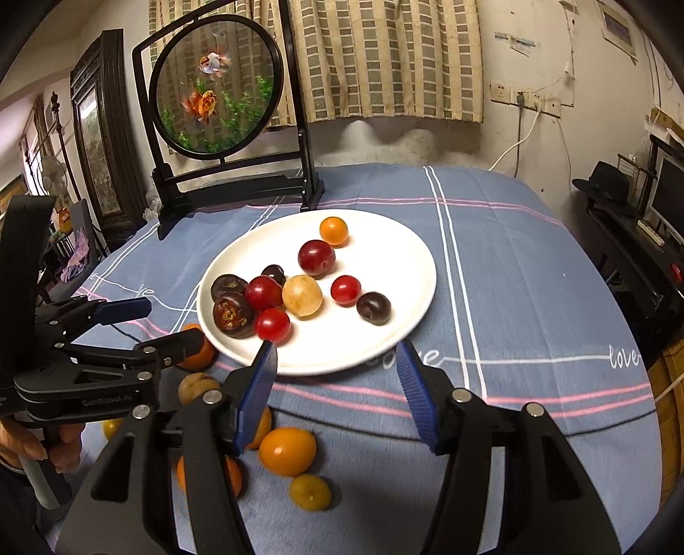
**Question:** Give the depth of the smaller yellow-orange fruit near (310, 491) relative to the camera. [inches] Reply in plain English.
**Answer:** The z-distance from the camera to the smaller yellow-orange fruit near (310, 491) is 4.7 inches.

**Question:** From where this photo was taken, how far away is the glossy oval orange fruit near (287, 451), in inches? Reply in plain English.
**Answer:** From the viewpoint of this photo, the glossy oval orange fruit near (287, 451) is 5.4 inches away.

**Question:** From the camera, how far is pixel (511, 369), in inches? Reply in plain English.
**Answer:** The photo places pixel (511, 369) at a depth of 6.7 inches.

